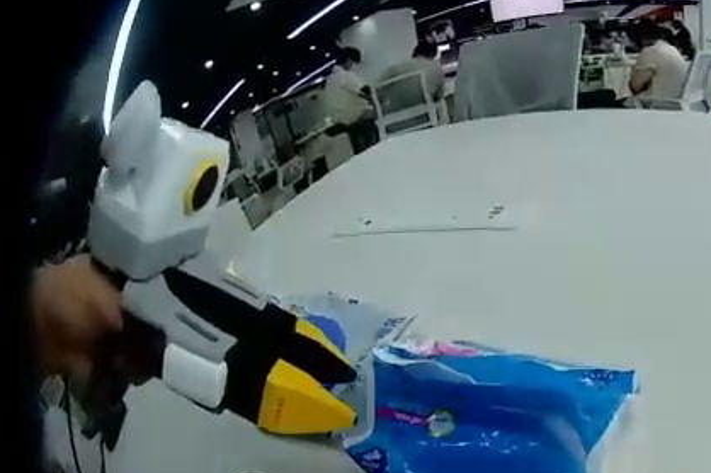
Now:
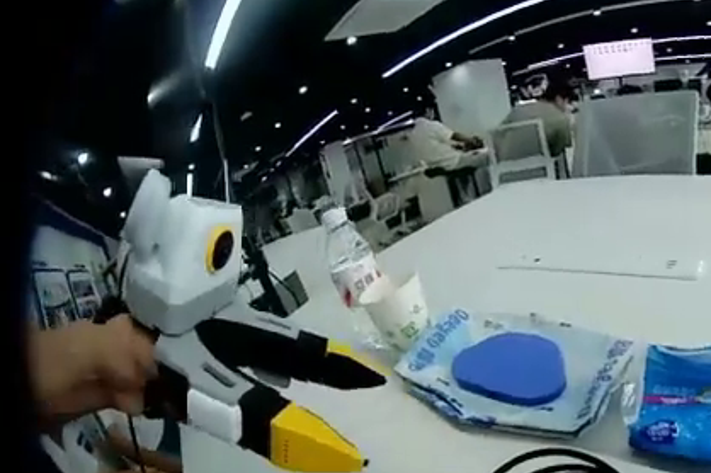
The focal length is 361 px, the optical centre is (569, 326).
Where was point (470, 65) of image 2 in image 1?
[377, 16]
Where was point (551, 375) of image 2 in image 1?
hidden
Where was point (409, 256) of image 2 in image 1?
[272, 232]
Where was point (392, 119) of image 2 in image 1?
[300, 80]
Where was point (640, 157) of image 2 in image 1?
[521, 96]
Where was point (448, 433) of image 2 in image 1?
[251, 437]
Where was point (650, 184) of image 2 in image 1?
[524, 124]
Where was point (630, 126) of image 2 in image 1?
[512, 65]
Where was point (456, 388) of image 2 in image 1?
hidden
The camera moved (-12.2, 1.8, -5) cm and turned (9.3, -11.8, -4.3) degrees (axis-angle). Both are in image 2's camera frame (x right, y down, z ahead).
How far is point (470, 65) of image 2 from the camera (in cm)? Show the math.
Same point in image 1: (377, 16)
Lens distortion: too large to triangulate
Estimated depth ~ 435.4 cm
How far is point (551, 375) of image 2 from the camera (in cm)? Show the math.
Same point in image 1: hidden, so can't triangulate
Estimated depth ~ 30.3 cm
